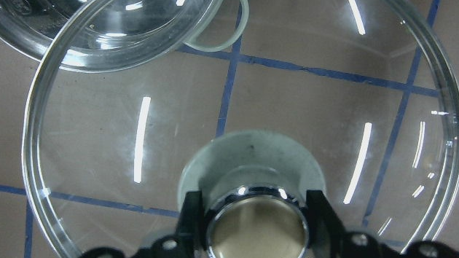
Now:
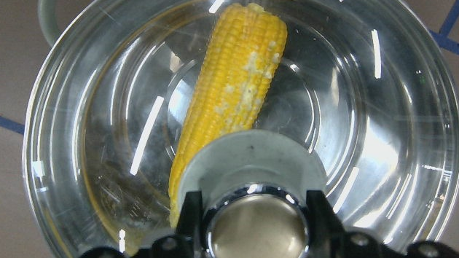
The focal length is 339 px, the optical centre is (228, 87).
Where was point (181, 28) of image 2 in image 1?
out of view
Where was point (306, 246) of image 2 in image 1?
moved
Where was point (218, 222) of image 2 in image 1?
moved
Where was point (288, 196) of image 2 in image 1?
moved
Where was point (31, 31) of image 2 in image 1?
out of view
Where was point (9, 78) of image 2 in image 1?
out of view
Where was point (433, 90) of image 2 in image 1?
out of view
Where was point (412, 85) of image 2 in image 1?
out of view
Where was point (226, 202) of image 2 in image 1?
moved
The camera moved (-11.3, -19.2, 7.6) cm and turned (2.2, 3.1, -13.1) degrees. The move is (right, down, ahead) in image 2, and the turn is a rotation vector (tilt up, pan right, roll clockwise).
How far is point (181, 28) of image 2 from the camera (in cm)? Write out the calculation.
Same point in image 1: out of view, so can't triangulate
Estimated depth ≈ 24.5 cm
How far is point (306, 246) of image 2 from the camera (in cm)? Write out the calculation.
Same point in image 1: it moved, so can't triangulate
Estimated depth ≈ 13.4 cm
